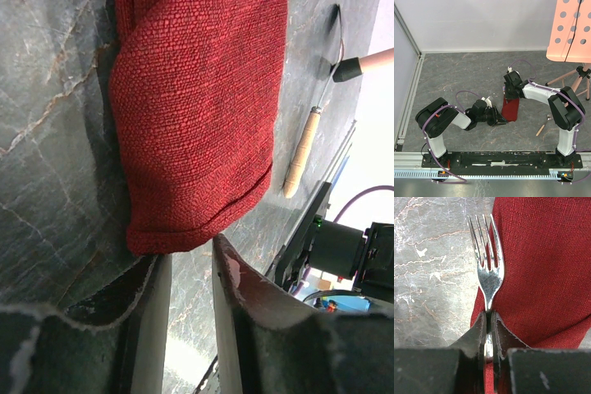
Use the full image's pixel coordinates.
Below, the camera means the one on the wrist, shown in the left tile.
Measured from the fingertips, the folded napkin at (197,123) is 0.063 meters away.
